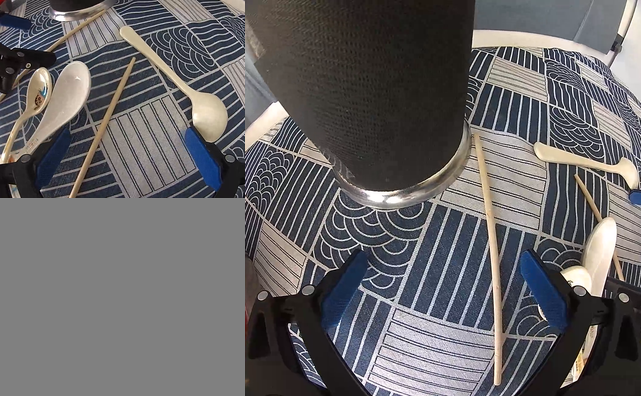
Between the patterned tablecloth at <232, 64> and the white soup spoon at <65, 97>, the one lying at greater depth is the patterned tablecloth.
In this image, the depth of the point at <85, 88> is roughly 4.0 inches.
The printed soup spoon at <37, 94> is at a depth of 5.0 inches.
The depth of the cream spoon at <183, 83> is 5.0 inches.
